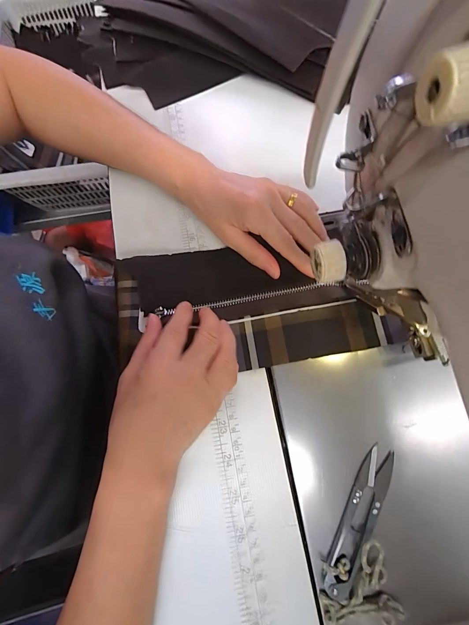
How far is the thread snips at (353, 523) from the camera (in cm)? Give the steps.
Edge pixels: (392, 450), (338, 602)
Physical span ~ 11.7 cm
Apparent span = sqrt((392 - 338)**2 + (602 - 450)**2) = 161 px
Focal length ~ 300 px
Distance = focal length * physical span / apparent span = 300 * 11.7 / 161 = 21.8 cm
